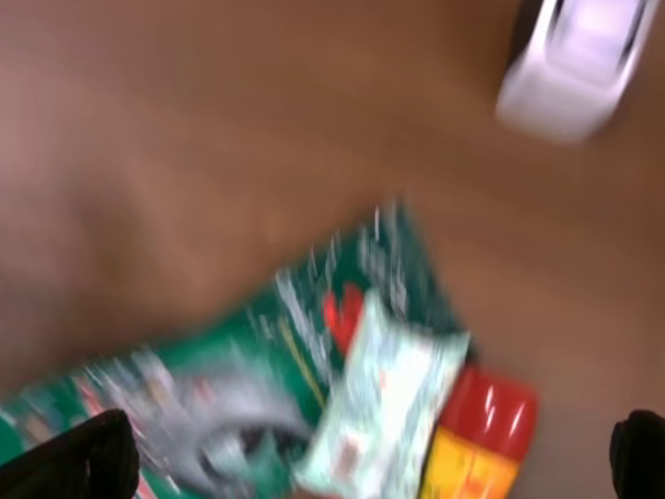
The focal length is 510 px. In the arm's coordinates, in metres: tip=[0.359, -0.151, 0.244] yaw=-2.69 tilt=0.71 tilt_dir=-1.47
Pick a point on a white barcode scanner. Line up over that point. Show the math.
White barcode scanner: pixel (585, 17)
Spot straight below the gripper: (273, 384)
Offset right in the image ≈ 0.213 m
Offset up in the image ≈ 0.271 m
Image right, in the arm's axes = (cos(yaw), sin(yaw)) = (cos(-2.69), sin(-2.69)) = (-0.900, -0.436)
Image up, in the arm's axes = (-sin(yaw), cos(yaw)) = (0.436, -0.900)
Move = offset right × image right + offset up × image up = 0.213 × (-0.900, -0.436) + 0.271 × (0.436, -0.900) = (-0.074, -0.337) m
Target = tip + move = (0.359, -0.151) + (-0.074, -0.337) = (0.285, -0.488) m
Length of the move = √((-0.074)² + (-0.337)²) = 0.345 m
Lined up before moving (within 0.02 m)? 0.345 ≥ 0.02, so no
